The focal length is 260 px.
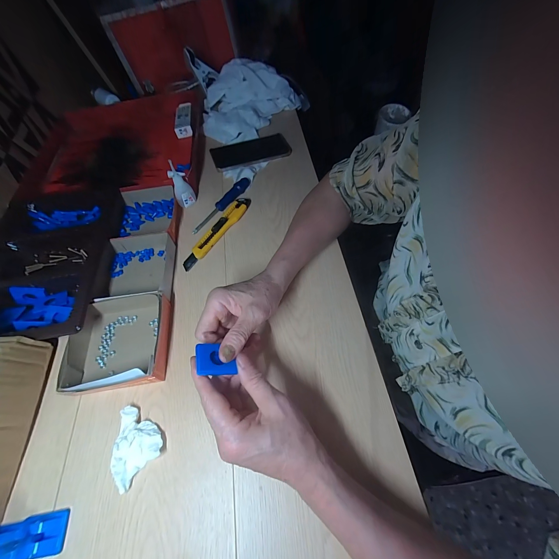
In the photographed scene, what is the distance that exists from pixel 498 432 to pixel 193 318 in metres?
0.365

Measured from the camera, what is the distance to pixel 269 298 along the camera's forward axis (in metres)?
0.312

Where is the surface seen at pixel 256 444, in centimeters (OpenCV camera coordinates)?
(-2.0, 14.3, 22.6)

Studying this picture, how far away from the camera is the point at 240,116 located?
588 millimetres

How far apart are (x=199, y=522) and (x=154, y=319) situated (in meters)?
0.245

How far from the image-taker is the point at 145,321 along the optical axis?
385 millimetres

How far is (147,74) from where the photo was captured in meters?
0.785

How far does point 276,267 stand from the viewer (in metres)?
0.347

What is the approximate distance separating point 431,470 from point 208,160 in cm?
73.9

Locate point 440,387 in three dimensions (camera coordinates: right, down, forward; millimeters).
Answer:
(174, 117, 282)

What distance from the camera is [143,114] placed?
2.216 ft

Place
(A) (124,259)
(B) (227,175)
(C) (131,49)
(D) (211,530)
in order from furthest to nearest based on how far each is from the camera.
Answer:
(C) (131,49) > (B) (227,175) > (A) (124,259) > (D) (211,530)

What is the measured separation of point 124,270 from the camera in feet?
1.424

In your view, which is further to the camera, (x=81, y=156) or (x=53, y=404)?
(x=81, y=156)

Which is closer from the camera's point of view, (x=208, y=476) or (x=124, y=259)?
(x=208, y=476)

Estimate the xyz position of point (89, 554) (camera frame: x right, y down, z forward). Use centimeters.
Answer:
(-18.7, 27.2, 25.7)

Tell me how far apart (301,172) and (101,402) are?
53.0cm

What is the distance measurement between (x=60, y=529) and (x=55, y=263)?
1.227 feet

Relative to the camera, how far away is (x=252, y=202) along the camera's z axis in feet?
1.646

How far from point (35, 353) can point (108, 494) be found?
195mm

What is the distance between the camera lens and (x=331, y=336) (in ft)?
1.188

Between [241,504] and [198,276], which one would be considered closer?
[241,504]

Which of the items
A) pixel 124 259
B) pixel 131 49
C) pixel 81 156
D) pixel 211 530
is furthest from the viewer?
pixel 131 49
